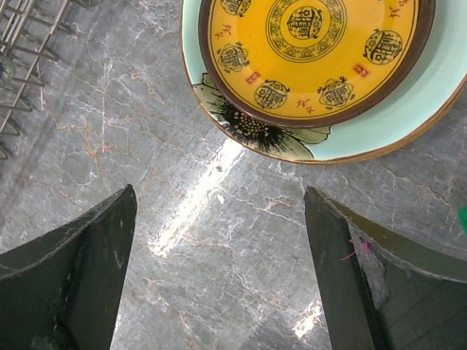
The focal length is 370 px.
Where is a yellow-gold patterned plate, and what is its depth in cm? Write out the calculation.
Position in the image: (317, 12)
Opposite edges: (199, 23), (432, 23)
Size in the image = 432 − 199 = 233 px
Physical size ≈ 15.0 cm
Distance = focal length × physical size / size in the image = 370 × 15.0 / 233 = 23.8 cm
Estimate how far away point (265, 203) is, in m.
0.283
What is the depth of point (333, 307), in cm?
11.4
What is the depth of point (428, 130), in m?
0.245
